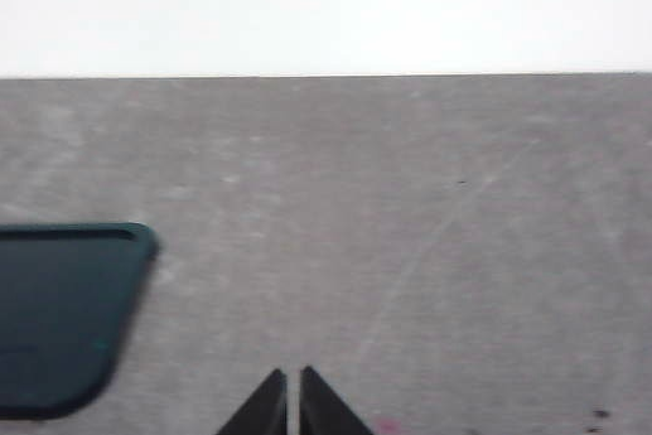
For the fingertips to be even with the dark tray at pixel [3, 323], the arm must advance 174 mm.
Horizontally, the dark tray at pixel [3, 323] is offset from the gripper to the left.
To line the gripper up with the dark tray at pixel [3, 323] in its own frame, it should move 158 mm to the left and 78 mm down.
